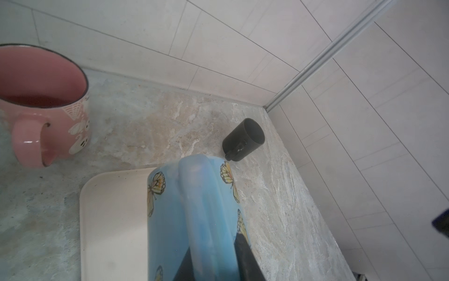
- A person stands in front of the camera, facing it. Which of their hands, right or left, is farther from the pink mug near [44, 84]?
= left
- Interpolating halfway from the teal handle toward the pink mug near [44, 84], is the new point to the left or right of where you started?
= left
